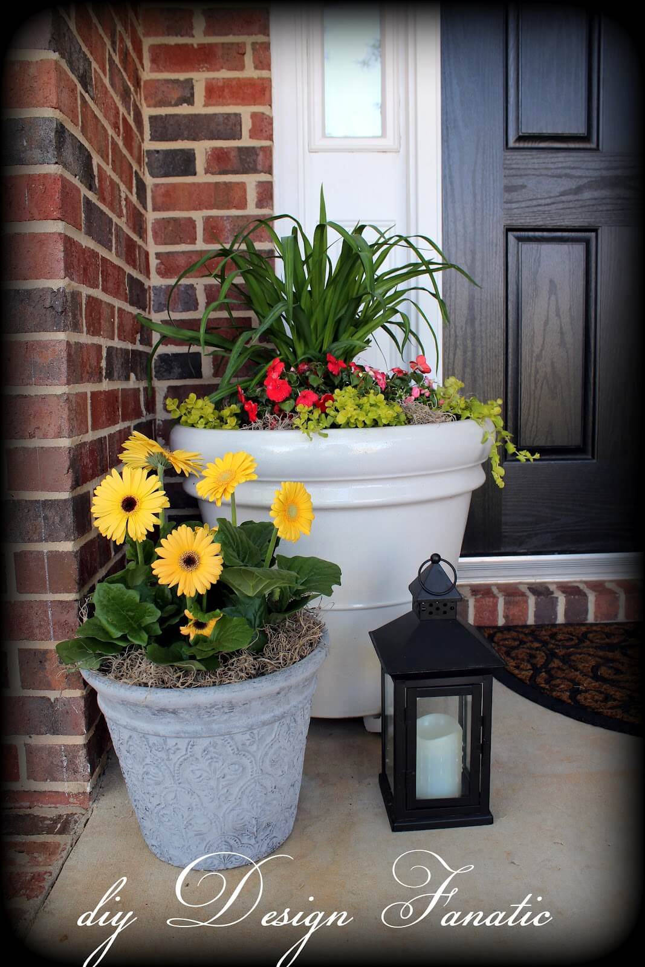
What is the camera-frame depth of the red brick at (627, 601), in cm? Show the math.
Edges: (627, 580), (627, 621)
Physical size across the view ≈ 12.0 cm
Size in pixels = 621 - 580 = 41 px
Focal length ≈ 700 px
Distance = focal length * physical size / size in pixels = 700 * 12.0 / 41 = 204.9 cm
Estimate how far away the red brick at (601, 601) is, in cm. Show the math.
Edges: (603, 581), (603, 622)
Physical size across the view ≈ 11.9 cm
Size in pixels = 622 - 581 = 41 px
Distance = focal length * physical size / size in pixels = 700 * 11.9 / 41 = 203.2 cm
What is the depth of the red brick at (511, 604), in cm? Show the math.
Edges: (511, 583), (511, 625)
Physical size across the view ≈ 12.1 cm
Size in pixels = 625 - 583 = 42 px
Distance = focal length * physical size / size in pixels = 700 * 12.1 / 42 = 201.7 cm
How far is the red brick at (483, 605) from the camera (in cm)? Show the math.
Edges: (483, 585), (483, 626)
Physical size across the view ≈ 12.0 cm
Size in pixels = 626 - 585 = 41 px
Distance = focal length * physical size / size in pixels = 700 * 12.0 / 41 = 204.9 cm
